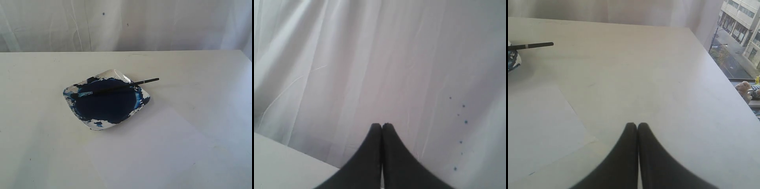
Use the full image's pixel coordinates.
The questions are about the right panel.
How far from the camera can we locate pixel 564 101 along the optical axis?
1.157ft

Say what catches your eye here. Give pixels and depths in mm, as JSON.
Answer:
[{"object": "street", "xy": [730, 44], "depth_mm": 2486}]

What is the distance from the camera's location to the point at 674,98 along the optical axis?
1.259 ft

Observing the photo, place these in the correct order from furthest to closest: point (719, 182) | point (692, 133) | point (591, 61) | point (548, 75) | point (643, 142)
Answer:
point (591, 61) > point (548, 75) > point (692, 133) > point (719, 182) > point (643, 142)

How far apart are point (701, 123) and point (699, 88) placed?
0.106 m

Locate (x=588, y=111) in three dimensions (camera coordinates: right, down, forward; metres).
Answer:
(-0.078, 0.044, 0.336)

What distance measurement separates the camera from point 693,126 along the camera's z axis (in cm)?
32.8

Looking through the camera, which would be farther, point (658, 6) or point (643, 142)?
point (658, 6)

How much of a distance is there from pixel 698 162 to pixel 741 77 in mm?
1840

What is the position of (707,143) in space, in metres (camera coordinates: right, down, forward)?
(0.115, 0.088, 0.302)

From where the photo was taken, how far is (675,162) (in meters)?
0.074

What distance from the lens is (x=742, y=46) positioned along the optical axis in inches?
96.39

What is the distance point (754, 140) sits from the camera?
1.031ft

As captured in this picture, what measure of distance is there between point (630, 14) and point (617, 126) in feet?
1.851

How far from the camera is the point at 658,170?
6.9 centimetres

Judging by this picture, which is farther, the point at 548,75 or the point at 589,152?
the point at 548,75

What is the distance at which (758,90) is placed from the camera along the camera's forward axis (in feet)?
4.717

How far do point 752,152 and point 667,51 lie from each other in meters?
0.341
